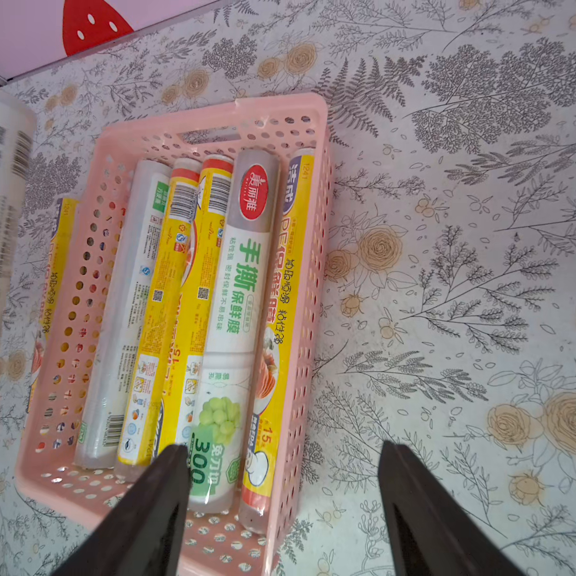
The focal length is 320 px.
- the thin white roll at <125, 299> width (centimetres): 4
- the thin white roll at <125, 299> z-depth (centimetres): 34
